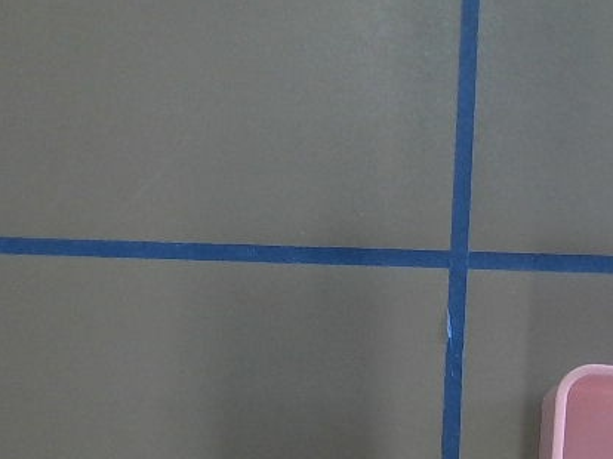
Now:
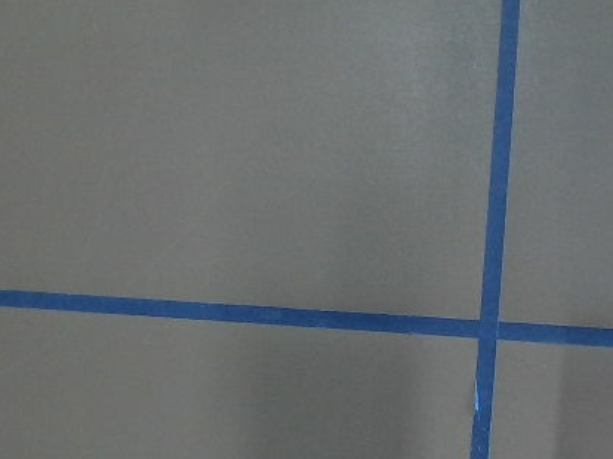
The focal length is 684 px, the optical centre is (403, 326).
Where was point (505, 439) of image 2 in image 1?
[478, 364]
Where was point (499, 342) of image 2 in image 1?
[469, 271]
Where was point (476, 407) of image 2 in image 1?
[448, 335]
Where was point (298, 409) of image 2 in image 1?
[275, 343]
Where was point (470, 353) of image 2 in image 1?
[441, 282]
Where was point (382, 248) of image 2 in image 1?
[353, 183]
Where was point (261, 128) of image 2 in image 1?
[231, 69]
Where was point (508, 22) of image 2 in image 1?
out of view
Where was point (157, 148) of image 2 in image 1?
[128, 92]
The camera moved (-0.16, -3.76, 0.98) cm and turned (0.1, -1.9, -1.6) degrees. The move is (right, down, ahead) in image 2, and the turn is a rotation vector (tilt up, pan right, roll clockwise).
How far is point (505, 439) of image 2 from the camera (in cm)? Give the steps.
Same point in image 1: (478, 364)
Lens distortion: small
Corrected for the turn = (478, 364) rotated by (-0.1, 1.9, 1.6) degrees = (500, 368)
Disparity in y = 368 - 439 = -71 px
Pixels from centre = 368 - 326 = 42 px
Depth = (focal length × move down - pixels from centre × move ahead) / disparity = (684 × (-3.76) - 42 × 0.98) / (-71) = (-2571.84 - 41.16) / (-71) = -2613 / (-71) = 36.8 cm
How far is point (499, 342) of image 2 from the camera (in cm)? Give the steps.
Same point in image 1: (469, 271)
Lens distortion: small
Corrected for the turn = (469, 271) rotated by (-0.1, 1.9, 1.6) degrees = (493, 274)
Disparity in y = 274 - 342 = -68 px
Pixels from centre = 274 - 326 = -52 px
Depth = (focal length × move down - pixels from centre × move ahead) / disparity = (684 × (-3.76) - (-52) × 0.98) / (-68) = (-2571.84 - (-50.96)) / (-68) = -2520.88 / (-68) = 37.1 cm
